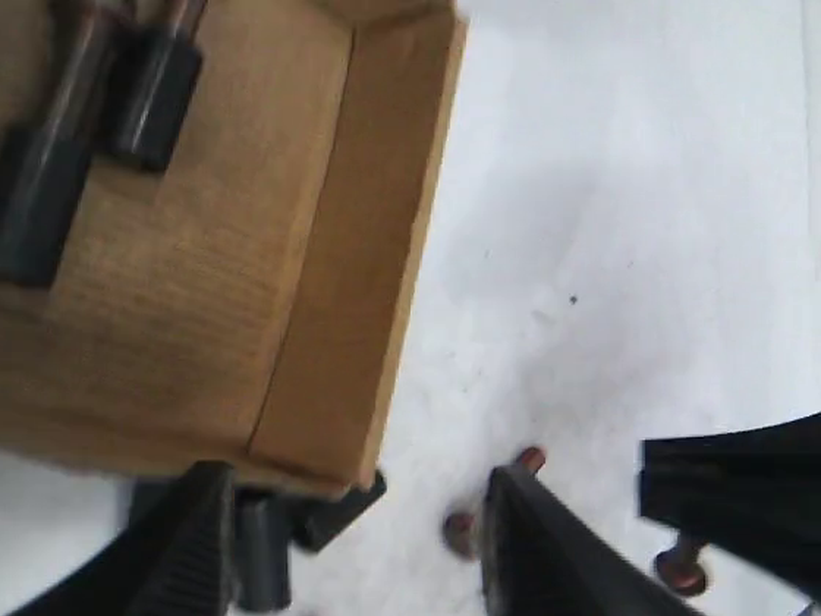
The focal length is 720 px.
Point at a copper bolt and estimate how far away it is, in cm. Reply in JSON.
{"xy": [679, 568], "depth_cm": 24.3}
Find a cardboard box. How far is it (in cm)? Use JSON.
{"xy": [223, 316], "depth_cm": 21.1}
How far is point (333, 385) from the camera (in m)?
0.204
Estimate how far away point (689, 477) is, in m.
0.243
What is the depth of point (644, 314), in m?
0.442
